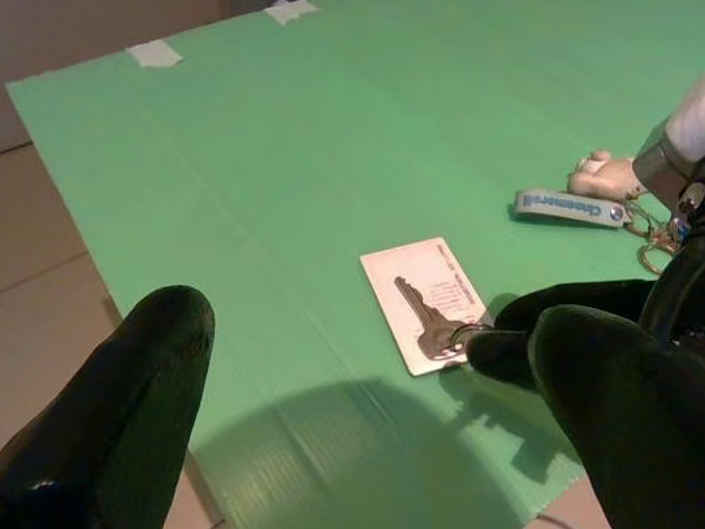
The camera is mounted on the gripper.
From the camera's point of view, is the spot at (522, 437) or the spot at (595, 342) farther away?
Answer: The spot at (522, 437) is deeper.
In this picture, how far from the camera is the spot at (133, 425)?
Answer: 6.5 centimetres from the camera.
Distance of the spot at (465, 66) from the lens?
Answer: Maybe 44.1 centimetres.
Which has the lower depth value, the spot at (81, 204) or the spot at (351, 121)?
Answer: It looks like the spot at (81, 204) is nearer.
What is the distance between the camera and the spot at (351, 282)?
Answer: Looks like 28.6 centimetres.
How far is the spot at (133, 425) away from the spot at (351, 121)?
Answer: It comes to 34.5 centimetres.
